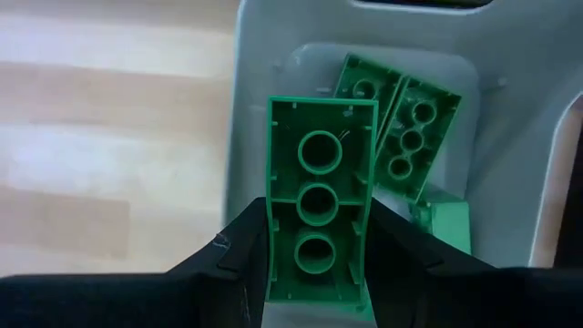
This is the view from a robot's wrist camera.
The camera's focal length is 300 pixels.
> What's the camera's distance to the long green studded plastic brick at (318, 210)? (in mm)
Somewhere near 96 mm.
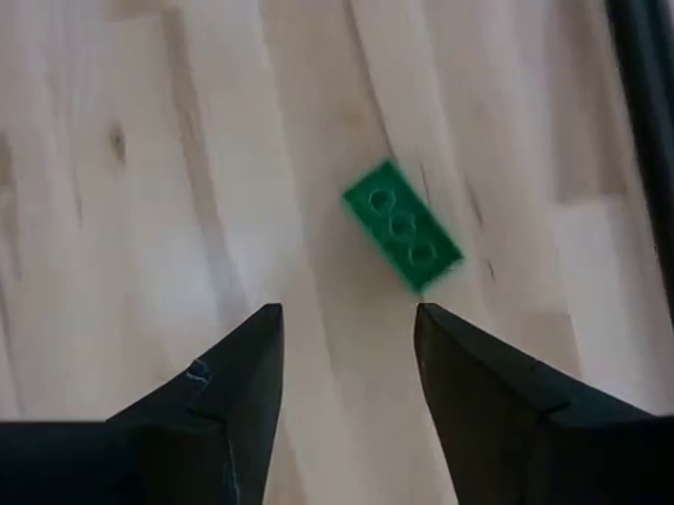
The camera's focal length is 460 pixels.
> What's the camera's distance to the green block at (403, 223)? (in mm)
Somewhere near 231 mm.
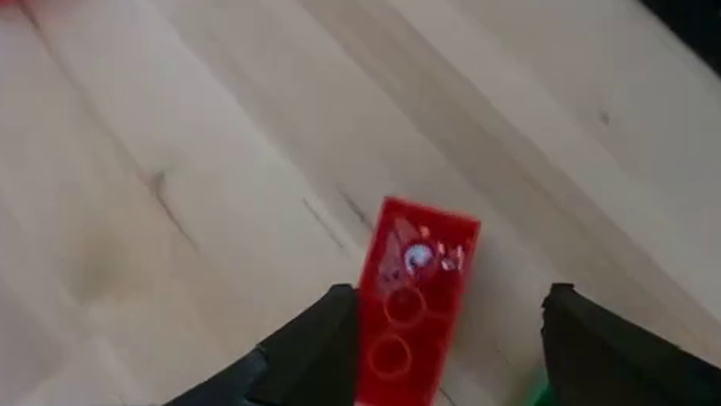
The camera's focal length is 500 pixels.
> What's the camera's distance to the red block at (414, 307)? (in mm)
Somewhere near 154 mm.
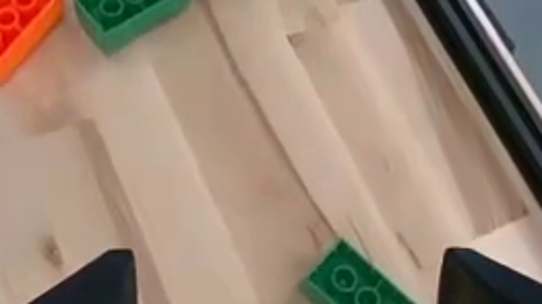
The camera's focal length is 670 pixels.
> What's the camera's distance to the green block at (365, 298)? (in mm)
Somewhere near 357 mm.
